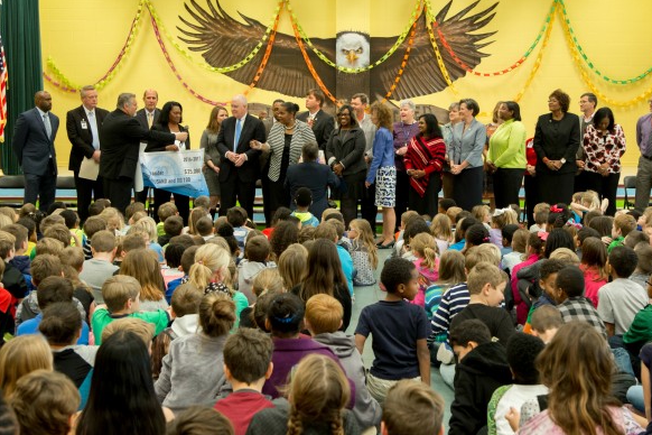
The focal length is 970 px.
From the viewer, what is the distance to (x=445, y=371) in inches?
225

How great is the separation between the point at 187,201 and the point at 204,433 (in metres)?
8.33

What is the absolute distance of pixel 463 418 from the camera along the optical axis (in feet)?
14.1

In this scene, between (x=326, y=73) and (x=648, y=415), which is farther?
(x=326, y=73)

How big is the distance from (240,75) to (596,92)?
219 inches

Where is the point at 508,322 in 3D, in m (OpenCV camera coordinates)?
(0.92, 0.53, 4.93)

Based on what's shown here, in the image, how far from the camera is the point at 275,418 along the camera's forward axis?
3335 mm

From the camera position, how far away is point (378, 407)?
4778 mm

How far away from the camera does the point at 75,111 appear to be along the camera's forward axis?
1098 centimetres

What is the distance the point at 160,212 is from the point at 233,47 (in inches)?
277

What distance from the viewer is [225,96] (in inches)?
600

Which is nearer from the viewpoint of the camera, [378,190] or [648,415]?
[648,415]

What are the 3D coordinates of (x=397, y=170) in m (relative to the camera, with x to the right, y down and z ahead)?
(0.81, -0.53, 11.02)

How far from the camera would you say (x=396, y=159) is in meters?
11.0

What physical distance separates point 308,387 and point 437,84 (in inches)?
488

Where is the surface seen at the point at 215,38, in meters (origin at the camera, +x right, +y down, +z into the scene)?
(-1.71, -2.77, 15.20)

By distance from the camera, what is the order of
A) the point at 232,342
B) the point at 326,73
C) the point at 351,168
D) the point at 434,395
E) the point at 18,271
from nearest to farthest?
the point at 434,395 < the point at 232,342 < the point at 18,271 < the point at 351,168 < the point at 326,73

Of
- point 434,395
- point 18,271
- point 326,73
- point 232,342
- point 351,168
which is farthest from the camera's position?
point 326,73

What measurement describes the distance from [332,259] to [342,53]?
982 centimetres

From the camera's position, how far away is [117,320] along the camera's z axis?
4.37 metres

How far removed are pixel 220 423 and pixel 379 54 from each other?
12602 mm

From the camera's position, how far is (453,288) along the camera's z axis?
222 inches

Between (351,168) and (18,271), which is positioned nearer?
(18,271)
